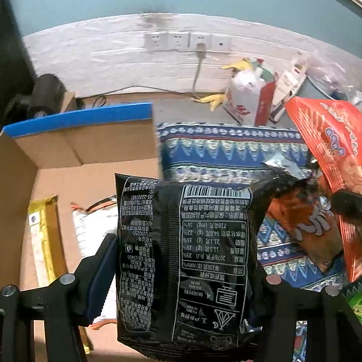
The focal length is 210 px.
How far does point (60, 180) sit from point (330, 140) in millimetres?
356

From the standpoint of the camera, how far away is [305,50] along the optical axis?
698mm

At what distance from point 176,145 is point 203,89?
0.719 metres

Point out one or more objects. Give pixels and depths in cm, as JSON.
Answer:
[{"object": "black snack packet", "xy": [188, 219], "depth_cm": 8.5}, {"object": "white packet", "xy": [90, 226], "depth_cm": 20.9}, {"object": "orange packet", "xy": [309, 230], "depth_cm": 25.7}, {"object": "gold packet", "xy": [43, 236], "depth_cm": 22.8}]

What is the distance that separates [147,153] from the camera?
31.2 centimetres

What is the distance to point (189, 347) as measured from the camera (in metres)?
0.073

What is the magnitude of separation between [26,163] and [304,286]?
1.572 feet

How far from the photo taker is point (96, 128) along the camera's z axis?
0.835 feet

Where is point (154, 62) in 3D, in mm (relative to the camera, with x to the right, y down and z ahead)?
(-104, -492, 778)

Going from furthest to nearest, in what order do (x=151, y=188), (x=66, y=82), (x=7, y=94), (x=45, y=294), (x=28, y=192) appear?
(x=66, y=82)
(x=7, y=94)
(x=28, y=192)
(x=151, y=188)
(x=45, y=294)

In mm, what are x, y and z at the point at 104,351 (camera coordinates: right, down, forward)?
(-92, 214, 189)

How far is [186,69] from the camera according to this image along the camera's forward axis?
82.6cm

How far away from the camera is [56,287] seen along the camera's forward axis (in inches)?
2.49

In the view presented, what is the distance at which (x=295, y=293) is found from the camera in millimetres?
65

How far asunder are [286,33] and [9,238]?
107.2 cm

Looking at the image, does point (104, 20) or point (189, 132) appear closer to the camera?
point (189, 132)

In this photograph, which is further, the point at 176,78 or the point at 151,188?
the point at 176,78

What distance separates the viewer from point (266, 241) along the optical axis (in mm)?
287
